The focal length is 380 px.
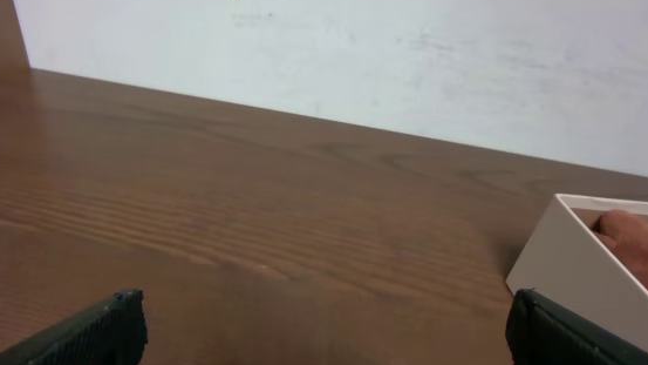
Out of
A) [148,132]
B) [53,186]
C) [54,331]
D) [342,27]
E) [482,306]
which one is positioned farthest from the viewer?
[342,27]

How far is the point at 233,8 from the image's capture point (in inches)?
21.28

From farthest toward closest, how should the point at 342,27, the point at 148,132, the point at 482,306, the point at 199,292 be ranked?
the point at 342,27, the point at 148,132, the point at 482,306, the point at 199,292

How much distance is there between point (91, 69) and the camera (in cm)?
61.3

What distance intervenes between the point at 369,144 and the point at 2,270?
431 mm

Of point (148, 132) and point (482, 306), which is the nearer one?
point (482, 306)

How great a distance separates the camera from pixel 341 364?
0.268 m

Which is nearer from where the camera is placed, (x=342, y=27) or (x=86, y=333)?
(x=86, y=333)

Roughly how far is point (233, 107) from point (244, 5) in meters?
0.153

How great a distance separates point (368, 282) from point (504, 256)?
0.157 metres

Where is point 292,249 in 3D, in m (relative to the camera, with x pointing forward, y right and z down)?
(0.356, -0.029, 0.062)

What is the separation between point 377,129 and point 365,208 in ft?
0.704

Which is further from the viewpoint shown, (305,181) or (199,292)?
(305,181)

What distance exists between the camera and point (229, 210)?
39.1cm

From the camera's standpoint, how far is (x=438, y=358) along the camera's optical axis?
28.3 centimetres

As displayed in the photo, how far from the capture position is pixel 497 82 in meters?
0.555

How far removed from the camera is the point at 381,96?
1.917 feet

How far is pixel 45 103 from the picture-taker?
0.528 meters

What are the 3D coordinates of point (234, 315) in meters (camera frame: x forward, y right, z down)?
(0.289, -0.067, 0.100)

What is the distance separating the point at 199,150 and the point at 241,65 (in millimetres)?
176

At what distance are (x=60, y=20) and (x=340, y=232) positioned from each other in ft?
1.819

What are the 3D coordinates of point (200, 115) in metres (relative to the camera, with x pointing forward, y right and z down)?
(0.564, -0.184, -0.100)

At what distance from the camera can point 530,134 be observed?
590mm
